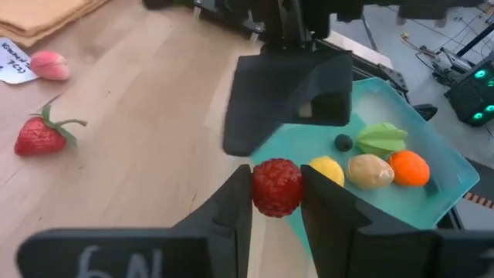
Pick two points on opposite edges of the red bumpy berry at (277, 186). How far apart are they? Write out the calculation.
Actual size ≈ 2.3 cm
Endpoints: (277, 158), (277, 217)
Size in pixels = 217 - 158 = 59 px
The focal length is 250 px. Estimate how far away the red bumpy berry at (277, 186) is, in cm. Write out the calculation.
Depth = focal length * actual size / size in pixels = 250 * 2.3 / 59 = 9.7 cm
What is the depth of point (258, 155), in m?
0.29
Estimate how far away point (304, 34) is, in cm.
14.9
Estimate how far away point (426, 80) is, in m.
2.78
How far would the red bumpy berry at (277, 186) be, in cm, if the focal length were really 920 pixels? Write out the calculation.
Depth = focal length * actual size / size in pixels = 920 * 2.3 / 59 = 35.9 cm
